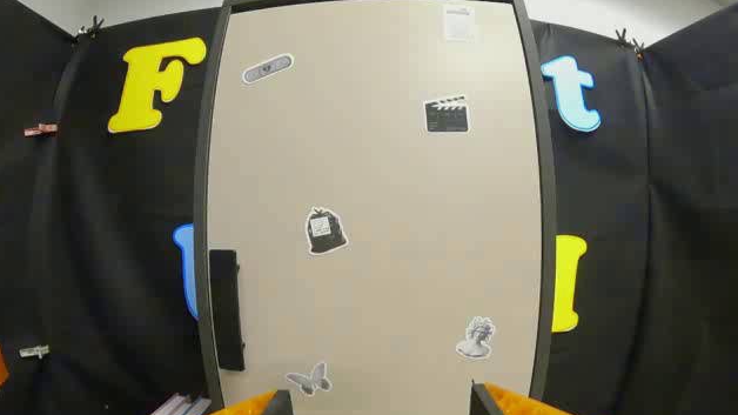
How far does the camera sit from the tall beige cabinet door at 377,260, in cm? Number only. 35.3
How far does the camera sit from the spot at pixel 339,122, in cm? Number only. 35.9
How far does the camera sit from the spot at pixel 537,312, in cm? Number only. 34.4
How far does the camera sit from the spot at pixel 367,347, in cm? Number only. 34.8
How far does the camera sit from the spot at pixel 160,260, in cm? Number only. 84.0
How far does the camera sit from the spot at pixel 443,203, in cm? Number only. 35.4
